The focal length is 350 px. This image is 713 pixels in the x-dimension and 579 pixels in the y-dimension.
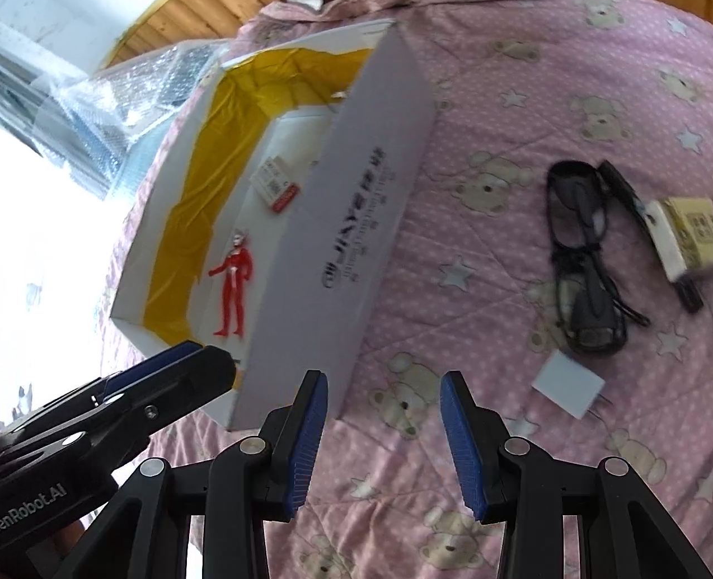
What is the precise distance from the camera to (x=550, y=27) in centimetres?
24.6

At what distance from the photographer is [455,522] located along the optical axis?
0.204m

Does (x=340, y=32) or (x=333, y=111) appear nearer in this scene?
(x=340, y=32)

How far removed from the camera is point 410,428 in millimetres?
244

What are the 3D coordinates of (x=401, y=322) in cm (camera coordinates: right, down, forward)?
(3.5, 2.6, 27.0)

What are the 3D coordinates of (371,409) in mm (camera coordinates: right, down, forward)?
(11, 95, 263)

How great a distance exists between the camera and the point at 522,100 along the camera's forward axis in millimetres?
262

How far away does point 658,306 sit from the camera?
0.174 metres

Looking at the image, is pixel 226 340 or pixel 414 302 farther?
pixel 226 340

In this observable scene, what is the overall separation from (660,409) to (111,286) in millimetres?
817

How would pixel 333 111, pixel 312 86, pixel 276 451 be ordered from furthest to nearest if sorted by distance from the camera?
pixel 333 111 > pixel 312 86 > pixel 276 451

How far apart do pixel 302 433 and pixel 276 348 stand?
0.110 meters

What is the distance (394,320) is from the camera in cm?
27.4

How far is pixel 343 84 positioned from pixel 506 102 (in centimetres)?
16.2

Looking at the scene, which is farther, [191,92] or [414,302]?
[191,92]

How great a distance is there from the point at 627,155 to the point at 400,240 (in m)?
0.215

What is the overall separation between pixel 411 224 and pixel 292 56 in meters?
0.203

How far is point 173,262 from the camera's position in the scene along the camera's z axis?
344 millimetres

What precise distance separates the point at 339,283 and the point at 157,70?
0.780 meters

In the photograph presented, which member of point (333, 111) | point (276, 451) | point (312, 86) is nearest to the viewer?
point (276, 451)

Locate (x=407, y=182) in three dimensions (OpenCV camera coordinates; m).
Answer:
(0.042, -0.091, 0.279)

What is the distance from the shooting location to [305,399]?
0.102 meters

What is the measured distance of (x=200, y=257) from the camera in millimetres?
372
